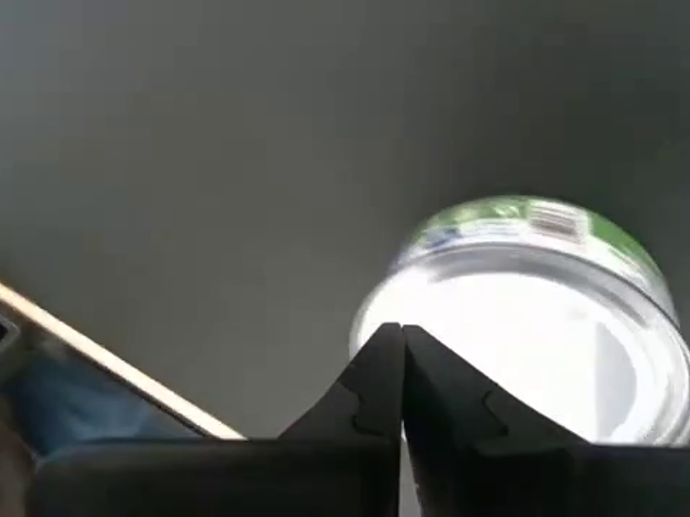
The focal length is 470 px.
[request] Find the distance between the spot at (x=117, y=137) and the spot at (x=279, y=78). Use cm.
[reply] About 7.5 cm.
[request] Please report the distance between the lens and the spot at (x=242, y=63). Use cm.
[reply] About 13.9 cm.
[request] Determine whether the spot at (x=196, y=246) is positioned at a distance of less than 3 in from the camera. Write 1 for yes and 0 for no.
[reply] 0
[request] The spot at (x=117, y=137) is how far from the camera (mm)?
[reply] About 173 mm.
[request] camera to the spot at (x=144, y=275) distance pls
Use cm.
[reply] About 21.3 cm.
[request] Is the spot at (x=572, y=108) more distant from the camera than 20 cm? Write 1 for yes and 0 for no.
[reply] 0
